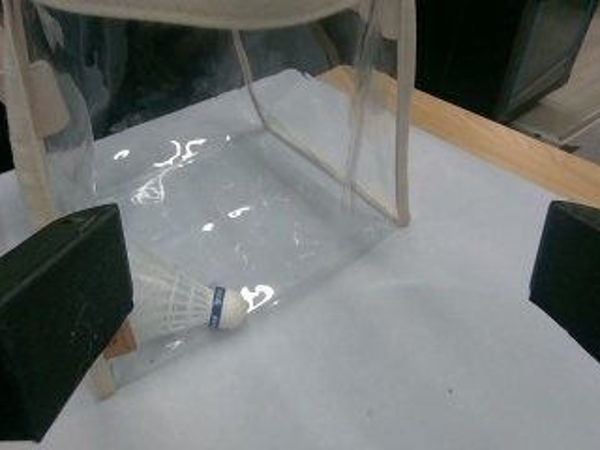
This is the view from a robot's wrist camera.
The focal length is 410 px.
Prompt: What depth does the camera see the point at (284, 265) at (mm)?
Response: Estimated at 303 mm.

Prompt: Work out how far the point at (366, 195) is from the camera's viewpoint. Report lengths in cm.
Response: It's roughly 34.6 cm from the lens.

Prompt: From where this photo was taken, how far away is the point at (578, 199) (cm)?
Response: It's roughly 36.8 cm from the lens.

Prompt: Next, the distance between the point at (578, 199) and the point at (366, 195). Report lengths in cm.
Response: They're about 19.8 cm apart.

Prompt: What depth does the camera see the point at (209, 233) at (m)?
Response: Roughly 0.332 m.

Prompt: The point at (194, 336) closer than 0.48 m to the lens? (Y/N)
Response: Y.

